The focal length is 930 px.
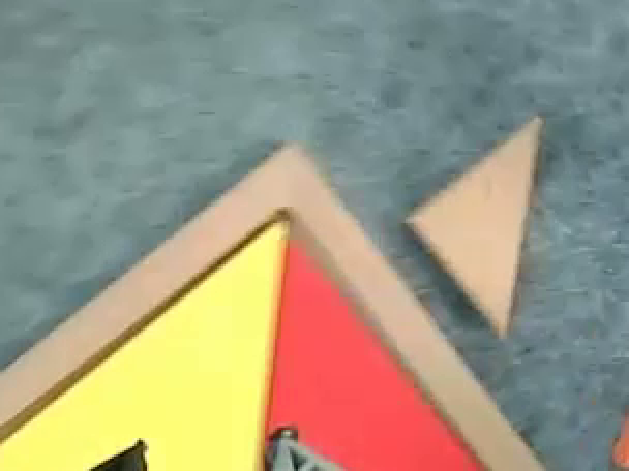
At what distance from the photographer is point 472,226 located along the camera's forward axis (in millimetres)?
206

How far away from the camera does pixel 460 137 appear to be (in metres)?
0.212

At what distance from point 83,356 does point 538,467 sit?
10.6cm

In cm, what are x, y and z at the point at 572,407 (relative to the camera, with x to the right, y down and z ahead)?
(5.9, 4.0, 22.1)

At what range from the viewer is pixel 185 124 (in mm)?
209

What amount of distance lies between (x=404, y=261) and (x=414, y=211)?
11 mm

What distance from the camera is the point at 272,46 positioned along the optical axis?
208 millimetres

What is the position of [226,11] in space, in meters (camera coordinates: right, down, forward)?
(-0.019, -0.048, 0.206)

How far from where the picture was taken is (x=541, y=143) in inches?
8.38

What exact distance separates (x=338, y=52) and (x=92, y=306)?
7.7 centimetres

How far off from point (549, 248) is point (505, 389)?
0.109ft

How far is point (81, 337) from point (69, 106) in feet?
0.169

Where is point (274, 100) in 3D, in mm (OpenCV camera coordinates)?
(-9, -29, 209)

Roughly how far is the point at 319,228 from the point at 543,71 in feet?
0.187

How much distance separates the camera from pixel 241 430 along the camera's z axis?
0.686ft

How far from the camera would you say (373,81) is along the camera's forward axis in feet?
0.688

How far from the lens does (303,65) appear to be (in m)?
0.208

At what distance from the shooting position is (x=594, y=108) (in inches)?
8.36
